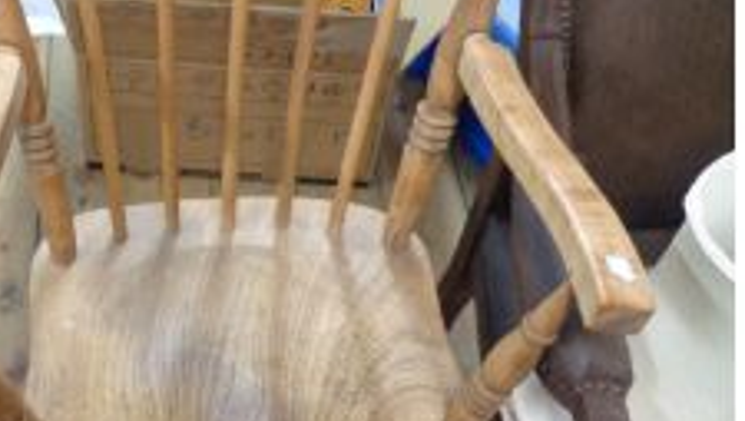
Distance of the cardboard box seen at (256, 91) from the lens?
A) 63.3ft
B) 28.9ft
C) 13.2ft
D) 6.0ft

D) 6.0ft

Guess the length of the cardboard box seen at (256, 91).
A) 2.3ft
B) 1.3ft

B) 1.3ft

